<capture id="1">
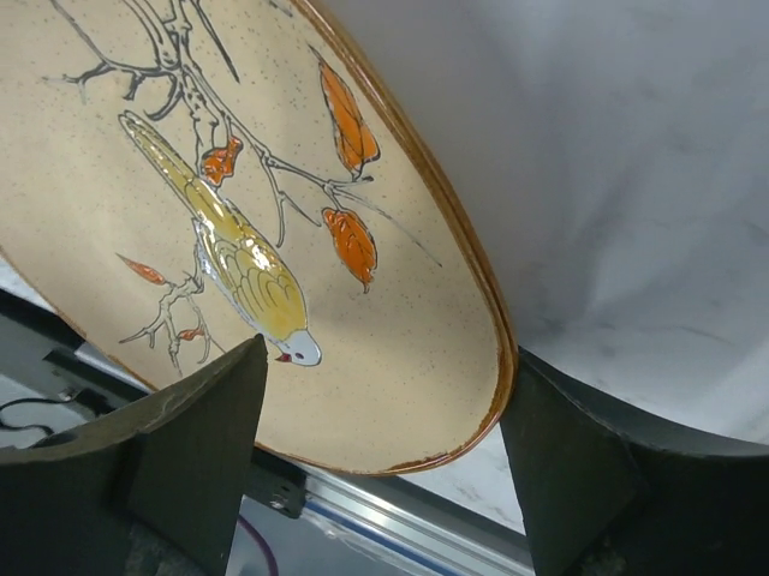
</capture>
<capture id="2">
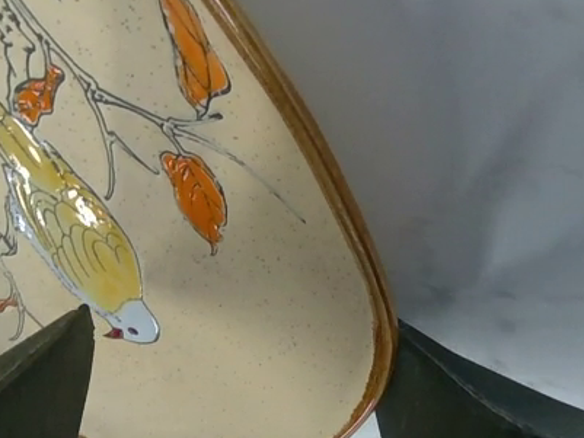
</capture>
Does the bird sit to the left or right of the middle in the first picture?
left
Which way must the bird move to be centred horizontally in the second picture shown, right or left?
right
